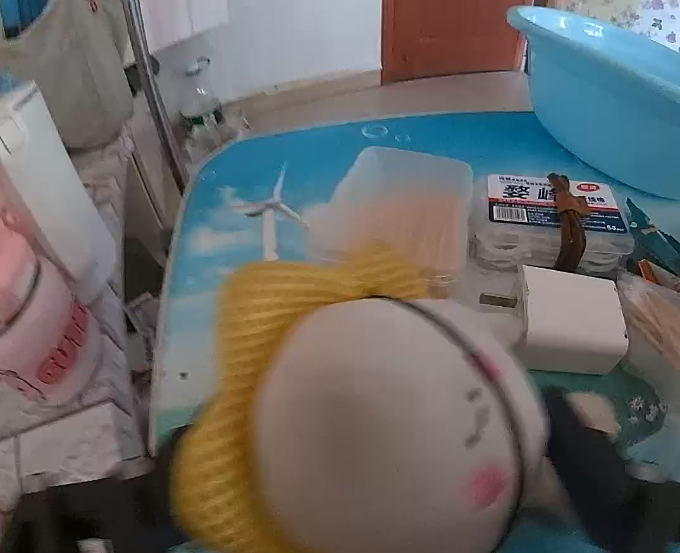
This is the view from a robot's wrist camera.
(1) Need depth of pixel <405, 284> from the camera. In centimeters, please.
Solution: Around 11 cm.
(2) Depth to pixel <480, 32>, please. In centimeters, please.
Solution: Close to 157 cm.
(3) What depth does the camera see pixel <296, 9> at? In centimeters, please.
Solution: Roughly 124 cm from the viewpoint.
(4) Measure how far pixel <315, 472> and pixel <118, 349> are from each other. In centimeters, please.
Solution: Close to 35 cm.
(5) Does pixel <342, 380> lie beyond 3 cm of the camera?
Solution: yep
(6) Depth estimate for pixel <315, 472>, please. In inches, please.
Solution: Roughly 3 in from the viewpoint.
